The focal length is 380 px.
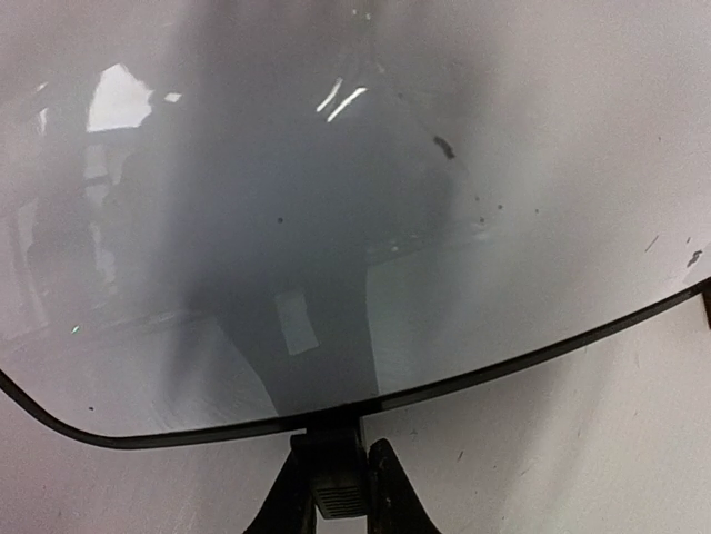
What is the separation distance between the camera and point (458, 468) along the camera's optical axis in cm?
10.0

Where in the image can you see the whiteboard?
(534, 167)

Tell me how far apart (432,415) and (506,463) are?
30 mm

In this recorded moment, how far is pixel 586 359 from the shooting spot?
0.107 meters

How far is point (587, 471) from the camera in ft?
0.317

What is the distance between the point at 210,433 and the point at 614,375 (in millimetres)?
133

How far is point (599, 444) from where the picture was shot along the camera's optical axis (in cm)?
9.9

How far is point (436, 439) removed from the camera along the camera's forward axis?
0.103 metres

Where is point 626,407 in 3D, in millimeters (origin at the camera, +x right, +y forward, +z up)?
(99, 101, -52)

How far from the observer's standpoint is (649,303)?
0.353 ft

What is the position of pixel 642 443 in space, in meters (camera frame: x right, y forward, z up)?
(0.108, 0.097, -0.067)

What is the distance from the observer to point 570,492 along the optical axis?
95 mm

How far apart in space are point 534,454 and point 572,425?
0.016 metres

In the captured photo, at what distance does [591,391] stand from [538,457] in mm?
29

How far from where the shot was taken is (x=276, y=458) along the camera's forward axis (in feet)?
0.312
